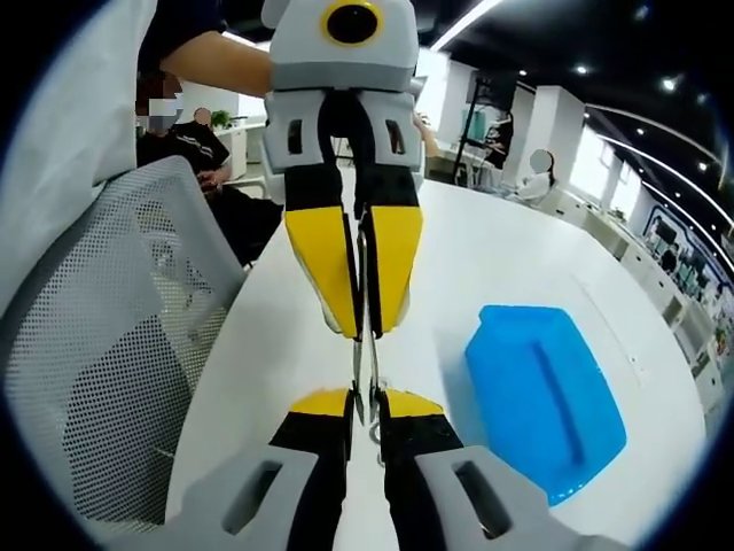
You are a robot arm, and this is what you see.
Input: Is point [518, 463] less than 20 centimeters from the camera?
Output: Yes
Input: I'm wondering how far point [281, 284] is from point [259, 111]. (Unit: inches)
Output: 185.3 inches
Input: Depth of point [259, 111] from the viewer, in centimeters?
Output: 328.2 centimeters
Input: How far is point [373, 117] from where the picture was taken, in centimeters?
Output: 10.2 centimeters
